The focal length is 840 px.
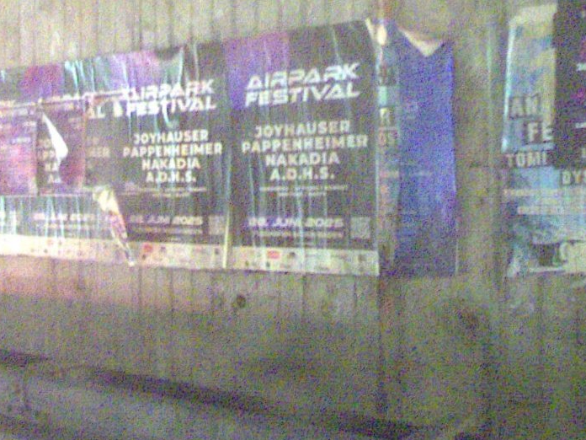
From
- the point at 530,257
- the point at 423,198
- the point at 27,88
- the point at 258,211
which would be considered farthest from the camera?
the point at 27,88

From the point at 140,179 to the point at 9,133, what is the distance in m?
0.81

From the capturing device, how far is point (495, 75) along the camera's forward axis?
2.72 m

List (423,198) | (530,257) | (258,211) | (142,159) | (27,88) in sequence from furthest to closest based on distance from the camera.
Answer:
1. (27,88)
2. (142,159)
3. (258,211)
4. (423,198)
5. (530,257)

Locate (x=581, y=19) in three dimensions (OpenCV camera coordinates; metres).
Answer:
(0.80, -0.55, 2.52)

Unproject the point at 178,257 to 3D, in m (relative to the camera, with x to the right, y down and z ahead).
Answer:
(-0.45, 0.14, 3.26)

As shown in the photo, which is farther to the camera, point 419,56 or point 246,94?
point 246,94

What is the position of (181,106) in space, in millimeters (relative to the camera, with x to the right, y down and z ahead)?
(-438, -427, 3231)

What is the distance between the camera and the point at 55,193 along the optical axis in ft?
11.9

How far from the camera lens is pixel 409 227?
2.82 meters

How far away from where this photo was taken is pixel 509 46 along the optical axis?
264 centimetres

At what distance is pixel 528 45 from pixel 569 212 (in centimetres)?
49

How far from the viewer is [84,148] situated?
139 inches

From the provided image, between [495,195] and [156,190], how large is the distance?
50.6 inches

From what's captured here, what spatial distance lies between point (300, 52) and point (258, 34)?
0.60ft

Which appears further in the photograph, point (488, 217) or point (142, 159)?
point (142, 159)

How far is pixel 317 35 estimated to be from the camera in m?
2.94

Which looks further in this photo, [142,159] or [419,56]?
[142,159]

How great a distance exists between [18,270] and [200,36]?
1.39m

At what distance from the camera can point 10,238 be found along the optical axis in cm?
373

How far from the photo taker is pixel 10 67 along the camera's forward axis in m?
3.70

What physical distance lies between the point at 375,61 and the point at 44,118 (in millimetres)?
1625

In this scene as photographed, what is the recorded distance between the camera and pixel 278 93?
120 inches
